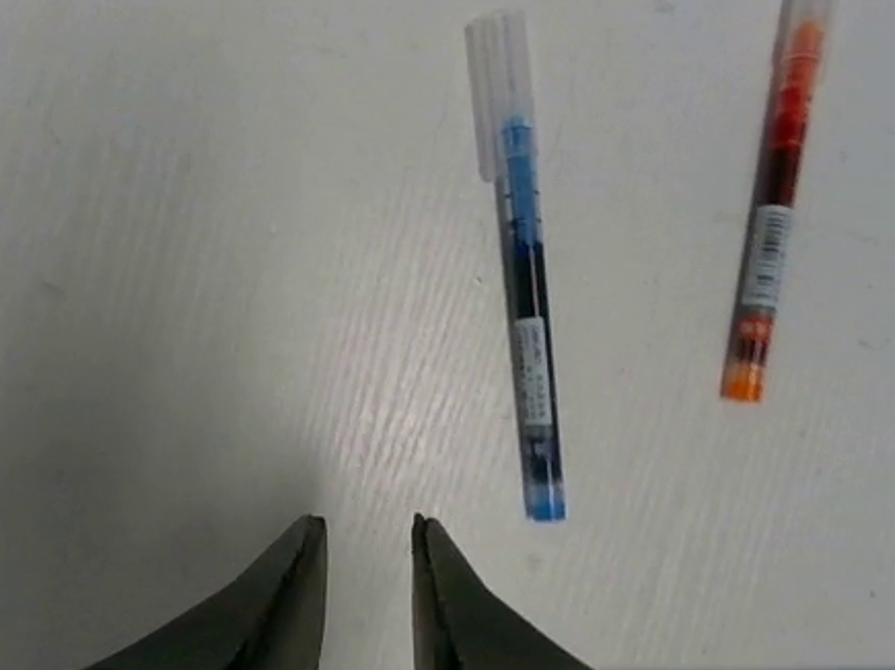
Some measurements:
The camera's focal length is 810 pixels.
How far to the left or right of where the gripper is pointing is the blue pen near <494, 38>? Around 0.031 metres to the right.
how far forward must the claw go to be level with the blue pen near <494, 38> Still 0.150 metres.
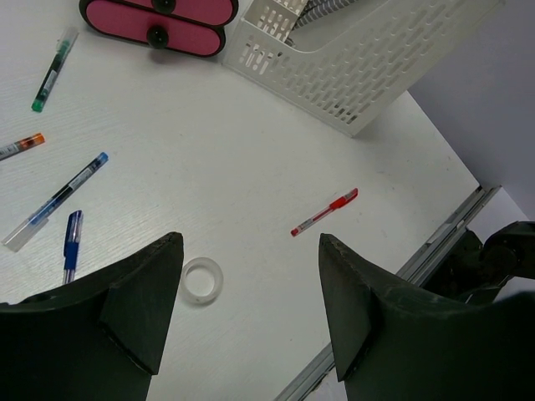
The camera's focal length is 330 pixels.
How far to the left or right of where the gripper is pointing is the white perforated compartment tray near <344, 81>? Around 0.128 metres to the right.
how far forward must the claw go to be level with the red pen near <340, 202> Still 0.246 metres.
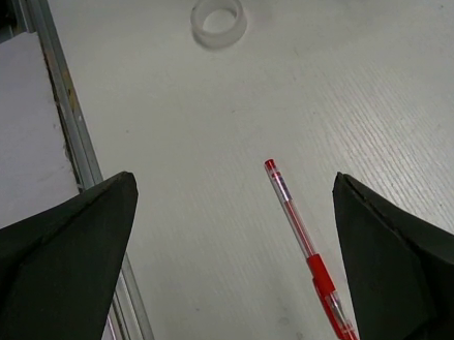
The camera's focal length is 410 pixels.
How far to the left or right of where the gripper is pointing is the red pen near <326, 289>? Around 0.062 metres to the right.
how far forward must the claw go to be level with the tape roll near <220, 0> Still 0.272 metres.
